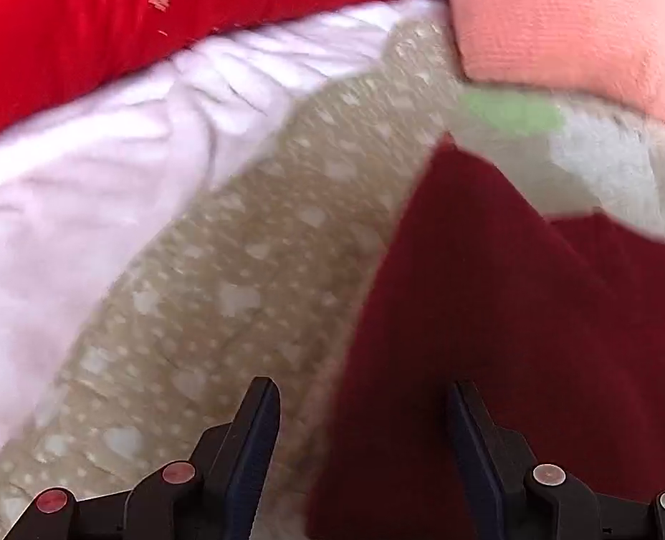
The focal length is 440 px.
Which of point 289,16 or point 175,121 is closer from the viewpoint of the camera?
point 175,121

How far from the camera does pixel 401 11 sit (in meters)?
0.44

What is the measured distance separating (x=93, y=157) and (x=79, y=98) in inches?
3.08

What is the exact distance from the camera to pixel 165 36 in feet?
0.90

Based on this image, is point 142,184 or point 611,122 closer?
point 142,184

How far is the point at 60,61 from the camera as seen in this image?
0.718 ft

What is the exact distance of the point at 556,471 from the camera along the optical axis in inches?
2.79

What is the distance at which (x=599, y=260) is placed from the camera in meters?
0.19

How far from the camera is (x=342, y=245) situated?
206 millimetres

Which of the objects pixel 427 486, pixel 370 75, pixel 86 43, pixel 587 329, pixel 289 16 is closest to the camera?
pixel 427 486

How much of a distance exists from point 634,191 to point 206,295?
0.30 meters

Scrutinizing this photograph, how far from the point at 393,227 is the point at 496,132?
0.13 meters

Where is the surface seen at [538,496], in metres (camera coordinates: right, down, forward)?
(0.037, 0.041, 0.066)

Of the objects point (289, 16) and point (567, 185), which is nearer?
point (567, 185)

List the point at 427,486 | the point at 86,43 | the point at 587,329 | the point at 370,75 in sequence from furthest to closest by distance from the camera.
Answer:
the point at 370,75
the point at 86,43
the point at 587,329
the point at 427,486

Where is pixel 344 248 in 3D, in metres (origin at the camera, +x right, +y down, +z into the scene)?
(0.005, -0.010, 0.205)

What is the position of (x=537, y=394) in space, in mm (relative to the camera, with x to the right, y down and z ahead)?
(69, 42, 135)

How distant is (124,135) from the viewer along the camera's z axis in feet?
0.82

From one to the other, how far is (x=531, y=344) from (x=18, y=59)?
0.997 feet

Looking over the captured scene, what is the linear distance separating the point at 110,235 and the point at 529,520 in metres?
0.21

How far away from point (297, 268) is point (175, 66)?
0.22 meters

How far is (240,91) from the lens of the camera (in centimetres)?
28.8

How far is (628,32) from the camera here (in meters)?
0.29
